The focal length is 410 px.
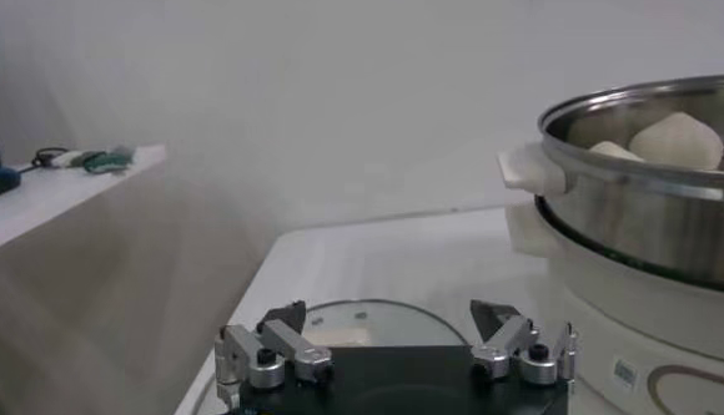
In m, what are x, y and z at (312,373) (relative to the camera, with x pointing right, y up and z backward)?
(-0.018, -0.062, -0.152)

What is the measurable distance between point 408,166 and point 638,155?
0.364 m

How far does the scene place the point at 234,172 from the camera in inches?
29.07

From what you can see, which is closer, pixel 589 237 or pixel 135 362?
pixel 589 237

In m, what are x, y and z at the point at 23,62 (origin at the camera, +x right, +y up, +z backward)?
(-0.566, 0.241, -0.689)

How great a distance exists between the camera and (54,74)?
2.269 feet

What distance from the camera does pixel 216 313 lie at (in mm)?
871

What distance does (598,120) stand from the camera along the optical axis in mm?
425

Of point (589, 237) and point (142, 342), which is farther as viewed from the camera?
point (142, 342)

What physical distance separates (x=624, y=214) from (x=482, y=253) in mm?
334

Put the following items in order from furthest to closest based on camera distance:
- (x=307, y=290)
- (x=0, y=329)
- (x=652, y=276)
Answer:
(x=0, y=329), (x=307, y=290), (x=652, y=276)

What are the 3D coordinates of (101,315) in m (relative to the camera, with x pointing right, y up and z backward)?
(-0.571, -0.238, -0.897)

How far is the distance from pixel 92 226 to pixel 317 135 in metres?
0.491

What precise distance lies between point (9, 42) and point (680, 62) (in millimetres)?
1061

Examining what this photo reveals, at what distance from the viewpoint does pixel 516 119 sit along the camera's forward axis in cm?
66.2

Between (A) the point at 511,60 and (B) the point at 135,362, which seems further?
(B) the point at 135,362

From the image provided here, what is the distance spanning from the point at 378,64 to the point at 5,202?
51.1cm

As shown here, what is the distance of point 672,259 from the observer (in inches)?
9.75

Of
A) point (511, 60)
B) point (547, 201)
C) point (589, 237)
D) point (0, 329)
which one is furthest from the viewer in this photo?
point (0, 329)

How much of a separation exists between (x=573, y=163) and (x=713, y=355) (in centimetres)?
15.0

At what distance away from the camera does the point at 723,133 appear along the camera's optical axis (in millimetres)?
414

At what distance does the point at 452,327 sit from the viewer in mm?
449

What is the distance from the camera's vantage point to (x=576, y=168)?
0.295 m
